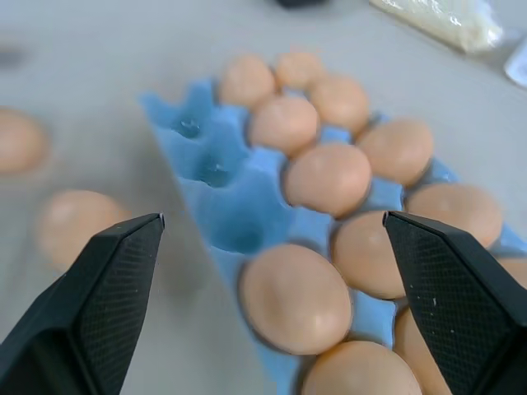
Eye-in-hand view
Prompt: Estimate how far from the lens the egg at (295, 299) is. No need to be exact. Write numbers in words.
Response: Twelve centimetres.

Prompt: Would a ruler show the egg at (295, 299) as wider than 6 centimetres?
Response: No.

